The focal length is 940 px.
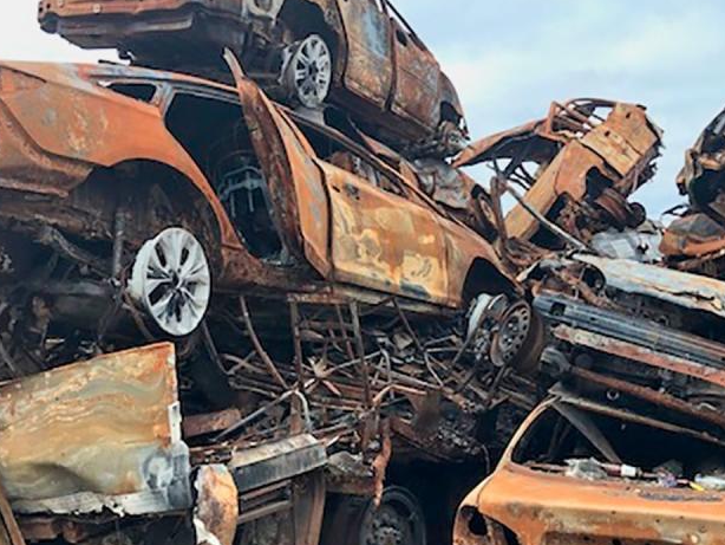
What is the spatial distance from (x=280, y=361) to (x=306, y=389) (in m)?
0.68

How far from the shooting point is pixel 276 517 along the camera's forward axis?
5.58m

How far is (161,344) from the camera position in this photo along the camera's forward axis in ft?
16.5

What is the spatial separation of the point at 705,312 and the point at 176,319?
3.21 meters

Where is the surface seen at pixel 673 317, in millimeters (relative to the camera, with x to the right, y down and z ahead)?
(1965, 283, 5899)

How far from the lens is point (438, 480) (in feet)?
24.7

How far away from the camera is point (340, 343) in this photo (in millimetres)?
6584

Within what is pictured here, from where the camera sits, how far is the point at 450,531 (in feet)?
24.4

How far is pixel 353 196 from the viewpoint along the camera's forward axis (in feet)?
22.0

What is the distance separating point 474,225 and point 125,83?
4.49 metres

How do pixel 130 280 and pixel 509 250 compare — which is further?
pixel 509 250

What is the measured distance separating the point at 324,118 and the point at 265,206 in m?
2.95

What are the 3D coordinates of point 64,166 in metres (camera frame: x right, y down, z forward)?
(-1.53, -0.54, 4.89)

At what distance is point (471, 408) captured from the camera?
7099mm

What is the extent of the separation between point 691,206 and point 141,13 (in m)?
7.05

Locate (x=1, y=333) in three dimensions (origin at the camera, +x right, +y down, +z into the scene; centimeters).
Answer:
(-215, 37, 563)

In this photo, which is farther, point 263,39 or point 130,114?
point 263,39

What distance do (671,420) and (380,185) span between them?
308 centimetres

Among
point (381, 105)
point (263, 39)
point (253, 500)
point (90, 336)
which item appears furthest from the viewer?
point (381, 105)

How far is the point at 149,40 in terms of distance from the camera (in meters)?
7.72

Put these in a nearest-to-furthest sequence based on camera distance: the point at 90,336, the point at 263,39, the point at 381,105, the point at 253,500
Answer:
1. the point at 253,500
2. the point at 90,336
3. the point at 263,39
4. the point at 381,105

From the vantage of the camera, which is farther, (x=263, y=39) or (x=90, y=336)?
(x=263, y=39)

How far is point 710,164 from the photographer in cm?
1088
